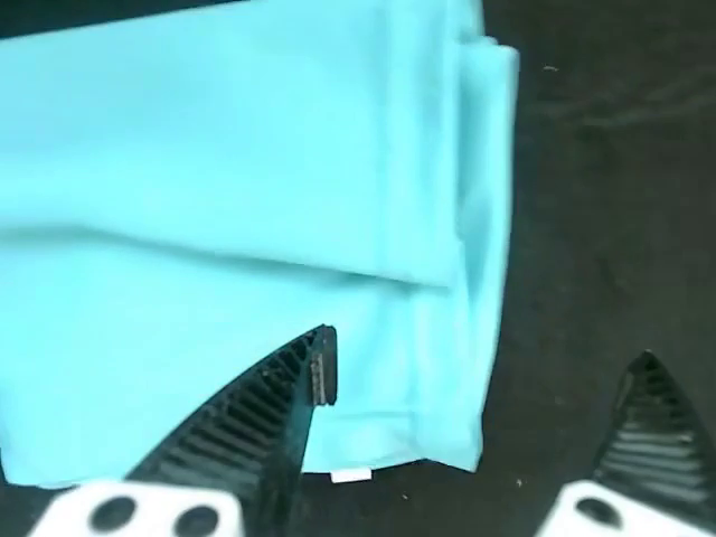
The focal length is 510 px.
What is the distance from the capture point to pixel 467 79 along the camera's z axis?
0.147 m

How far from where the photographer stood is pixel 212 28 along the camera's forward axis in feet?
0.515

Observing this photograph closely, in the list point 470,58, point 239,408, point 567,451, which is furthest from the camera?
point 567,451

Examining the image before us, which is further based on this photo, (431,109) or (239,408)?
(431,109)

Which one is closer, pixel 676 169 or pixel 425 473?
pixel 676 169

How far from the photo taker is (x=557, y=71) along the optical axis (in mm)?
155

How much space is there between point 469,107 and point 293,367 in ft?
0.297

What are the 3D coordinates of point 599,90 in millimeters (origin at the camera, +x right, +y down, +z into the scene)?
(75, -52, 155)

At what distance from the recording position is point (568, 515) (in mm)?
73

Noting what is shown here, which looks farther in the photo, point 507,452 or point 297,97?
point 507,452

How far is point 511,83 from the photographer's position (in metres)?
0.153

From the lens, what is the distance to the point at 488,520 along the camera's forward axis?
20.9cm

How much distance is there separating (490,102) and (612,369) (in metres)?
0.107

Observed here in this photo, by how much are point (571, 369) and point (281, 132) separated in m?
0.132

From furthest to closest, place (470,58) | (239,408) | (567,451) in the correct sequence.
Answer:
(567,451) → (470,58) → (239,408)

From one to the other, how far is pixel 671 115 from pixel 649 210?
0.030m

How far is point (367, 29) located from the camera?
14.9 cm

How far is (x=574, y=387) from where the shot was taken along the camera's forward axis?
7.40 inches

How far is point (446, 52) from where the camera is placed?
147mm

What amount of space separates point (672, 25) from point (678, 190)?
0.050 m

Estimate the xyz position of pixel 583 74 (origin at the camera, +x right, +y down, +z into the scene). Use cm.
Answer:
(7.0, -5.7, 15.5)

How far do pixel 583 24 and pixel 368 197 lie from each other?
0.081 meters

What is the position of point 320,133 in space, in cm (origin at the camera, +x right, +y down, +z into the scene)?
(-1.0, -4.0, 15.8)
